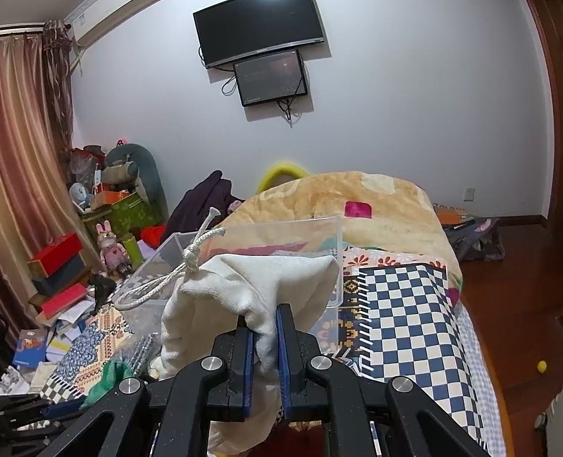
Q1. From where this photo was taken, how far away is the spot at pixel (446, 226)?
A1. Depth: 1.26 m.

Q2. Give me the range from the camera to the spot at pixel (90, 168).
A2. Maybe 1.62 m.

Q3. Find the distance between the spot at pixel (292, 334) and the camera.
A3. It's 0.09 m away.

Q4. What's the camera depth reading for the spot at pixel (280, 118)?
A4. I'd estimate 1.52 m.

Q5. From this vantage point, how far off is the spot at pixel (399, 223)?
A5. Roughly 0.70 m from the viewpoint.

